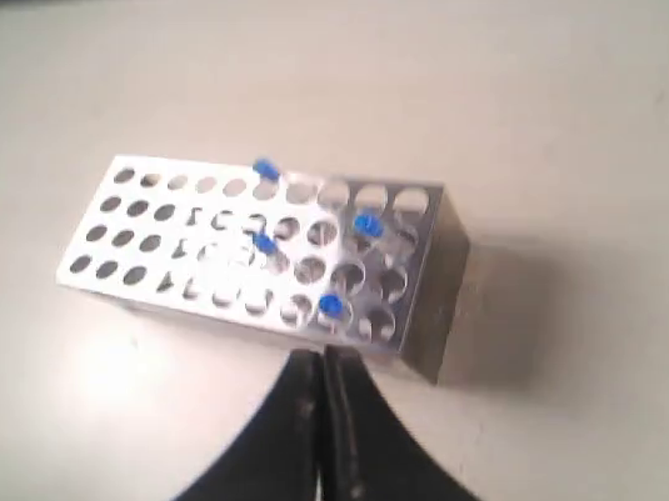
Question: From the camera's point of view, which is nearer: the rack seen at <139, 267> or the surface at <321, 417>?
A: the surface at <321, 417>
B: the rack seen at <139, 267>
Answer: A: the surface at <321, 417>

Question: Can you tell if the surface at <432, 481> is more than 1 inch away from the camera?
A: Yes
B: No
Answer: A: Yes

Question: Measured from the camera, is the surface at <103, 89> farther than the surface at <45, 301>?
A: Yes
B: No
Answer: A: Yes

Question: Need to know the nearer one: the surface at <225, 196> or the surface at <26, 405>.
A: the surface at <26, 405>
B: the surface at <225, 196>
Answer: B: the surface at <225, 196>

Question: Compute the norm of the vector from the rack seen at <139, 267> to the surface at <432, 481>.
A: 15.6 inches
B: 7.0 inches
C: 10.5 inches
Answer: A: 15.6 inches

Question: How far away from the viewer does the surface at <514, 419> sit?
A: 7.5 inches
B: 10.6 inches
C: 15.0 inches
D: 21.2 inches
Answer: C: 15.0 inches

